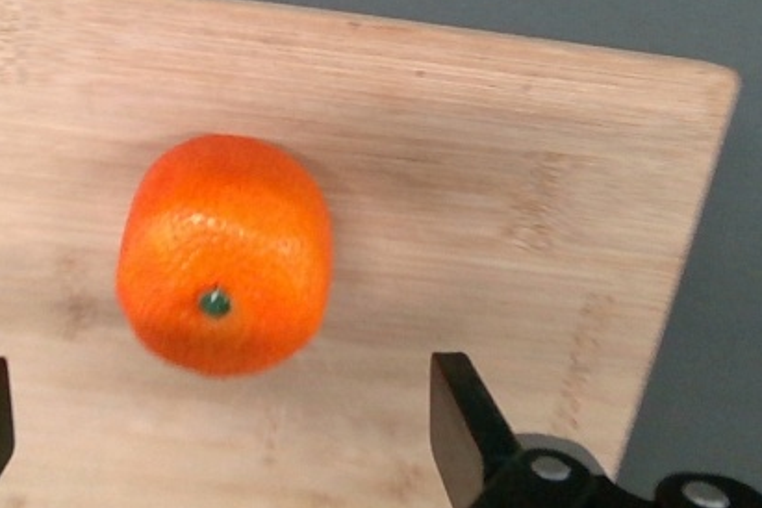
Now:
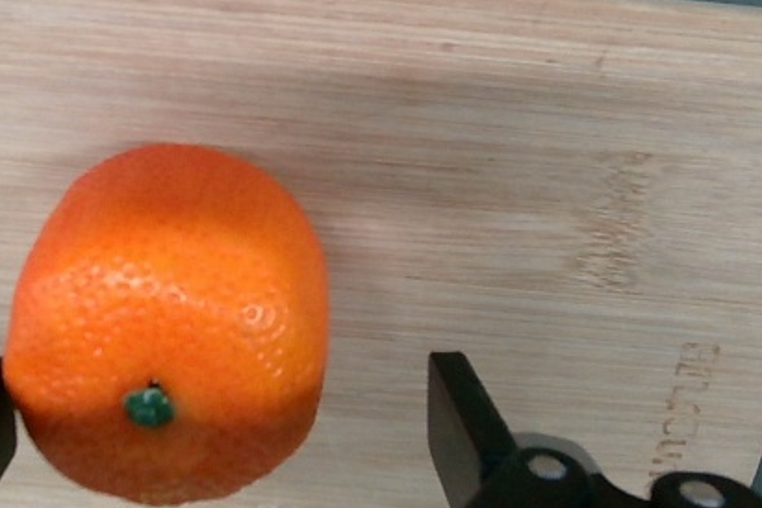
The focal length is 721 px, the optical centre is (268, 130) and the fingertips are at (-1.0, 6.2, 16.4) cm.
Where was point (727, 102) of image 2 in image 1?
[616, 119]
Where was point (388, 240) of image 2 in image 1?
[374, 210]
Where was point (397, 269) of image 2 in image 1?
[381, 232]
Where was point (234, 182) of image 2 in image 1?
[271, 162]
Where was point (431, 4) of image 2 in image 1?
[409, 43]
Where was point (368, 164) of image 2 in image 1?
[361, 154]
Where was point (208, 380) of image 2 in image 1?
[255, 286]
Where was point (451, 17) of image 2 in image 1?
[424, 53]
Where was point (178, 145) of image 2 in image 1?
[230, 136]
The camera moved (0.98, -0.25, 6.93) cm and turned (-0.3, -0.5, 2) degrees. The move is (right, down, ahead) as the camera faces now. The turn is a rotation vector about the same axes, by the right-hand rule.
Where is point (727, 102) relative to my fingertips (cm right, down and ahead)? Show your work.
Same point in image 1: (616, 119)
Lens distortion: small
Without the rotation = (616, 119) rotated by (0.3, 0.5, -2) degrees = (623, 103)
Parallax in x = 623 - 727 = -104 px
Pixels from centre = 623 - 268 = 355 px
Depth = (focal length * move right - pixels from centre * move ahead) / parallax = (721 * 0.98 - 355 * 6.93) / (-104) = (706.58 - 2460.15) / (-104) = -1753.57 / (-104) = 16.9 cm
Right of the camera = (x - centre x) * depth / focal length = (727 - 268) * 16.9 / 721 = 10.8 cm
Down from the camera = (y - centre y) * depth / focal length = (102 - 130) * 16.9 / 721 = -0.7 cm
Offset = (right, down, depth) - fingertips = (10.8, -0.7, 16.9) - (-1.0, 6.2, 16.4) = (11.8, -6.9, 0.5) cm
Would the fingertips close on that exact spot? no
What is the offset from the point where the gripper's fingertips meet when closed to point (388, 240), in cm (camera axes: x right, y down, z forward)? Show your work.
Same point in image 1: (374, 210)
Lens distortion: small
Without the rotation = (374, 210) rotated by (0.3, 0.5, -2) degrees = (383, 202)
Parallax in y = 202 - 240 = -38 px
Pixels from centre = 202 - 130 = 72 px
Depth = (focal length * move down - pixels from centre * move ahead) / parallax = (721 * (-0.25) - 72 * 6.93) / (-38) = (-180.25 - 498.96) / (-38) = -679.21 / (-38) = 17.9 cm
Right of the camera = (x - centre x) * depth / focal length = (388 - 268) * 17.9 / 721 = 3.0 cm
Down from the camera = (y - centre y) * depth / focal length = (240 - 130) * 17.9 / 721 = 2.7 cm
Offset = (right, down, depth) - fingertips = (3.0, 2.7, 17.9) - (-1.0, 6.2, 16.4) = (4.0, -3.5, 1.5) cm
Would the fingertips close on that exact spot? no
